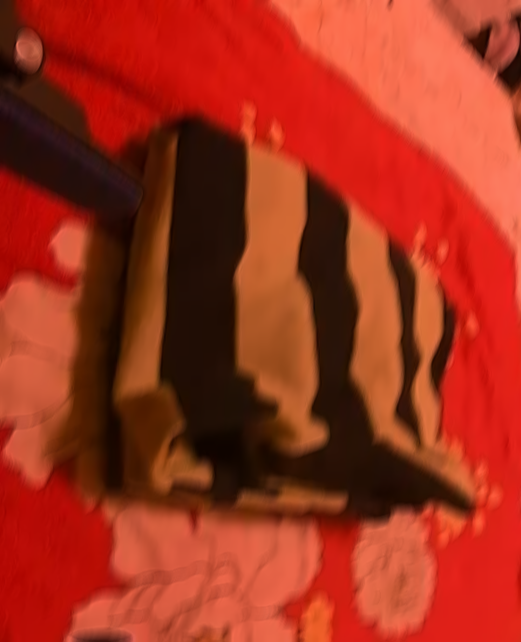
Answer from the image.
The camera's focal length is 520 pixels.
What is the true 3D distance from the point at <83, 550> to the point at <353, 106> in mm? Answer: About 461mm.
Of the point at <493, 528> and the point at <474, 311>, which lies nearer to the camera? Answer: The point at <493, 528>.
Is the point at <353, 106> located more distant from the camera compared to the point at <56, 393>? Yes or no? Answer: Yes.
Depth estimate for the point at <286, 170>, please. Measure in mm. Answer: About 294mm.
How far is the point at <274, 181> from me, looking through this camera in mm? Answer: About 284mm.
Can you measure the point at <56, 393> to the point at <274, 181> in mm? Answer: About 160mm.
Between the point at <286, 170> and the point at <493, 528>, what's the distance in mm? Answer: About 415mm.
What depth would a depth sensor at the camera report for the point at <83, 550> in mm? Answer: About 200mm.
